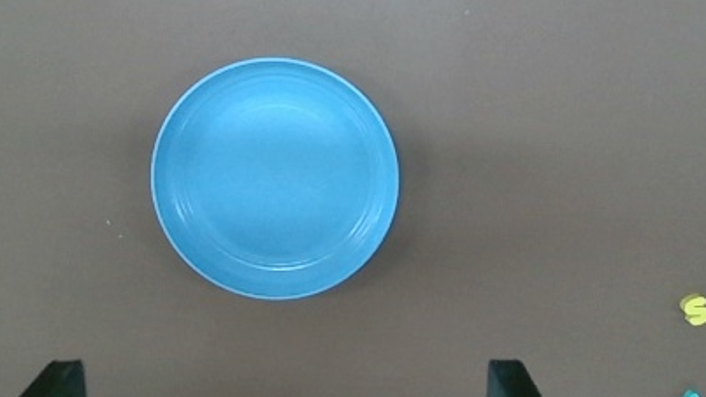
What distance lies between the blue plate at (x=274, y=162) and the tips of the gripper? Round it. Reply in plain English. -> Around 16 in to the blue plate.
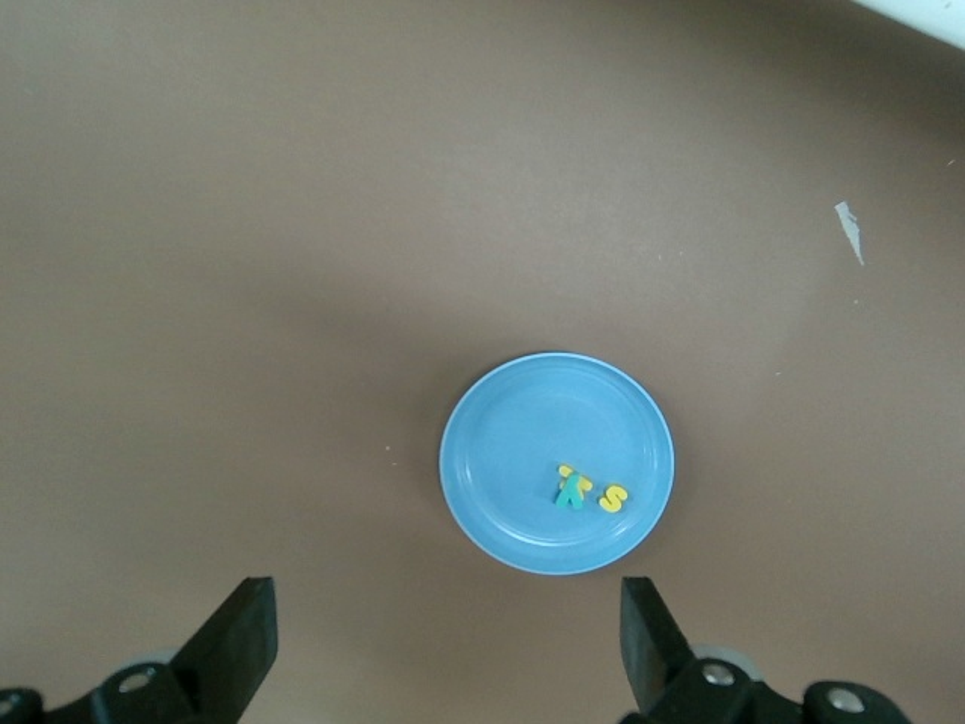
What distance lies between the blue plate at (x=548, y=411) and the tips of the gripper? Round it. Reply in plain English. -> Around 14 in to the blue plate.
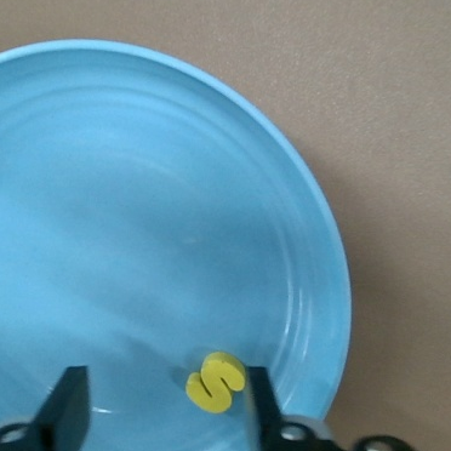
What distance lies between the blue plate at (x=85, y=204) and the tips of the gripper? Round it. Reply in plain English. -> Around 3 in to the blue plate.
